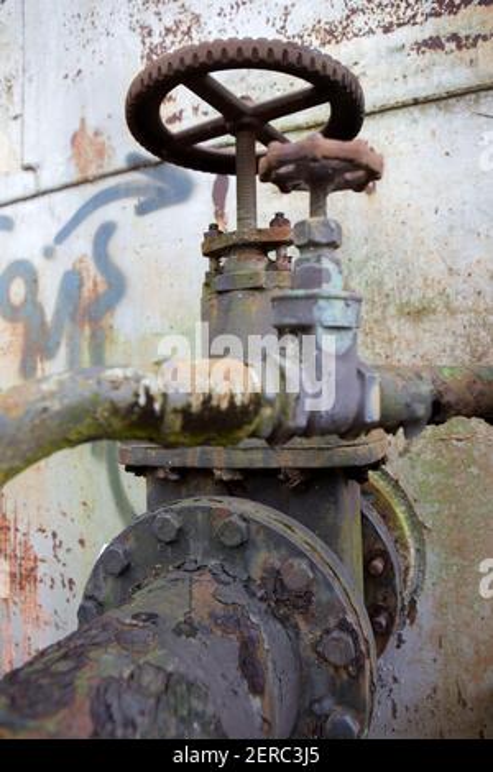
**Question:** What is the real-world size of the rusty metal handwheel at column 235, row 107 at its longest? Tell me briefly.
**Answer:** Around 1.1ft, longest side.

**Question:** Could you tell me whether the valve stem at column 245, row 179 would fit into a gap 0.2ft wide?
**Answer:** Yes.

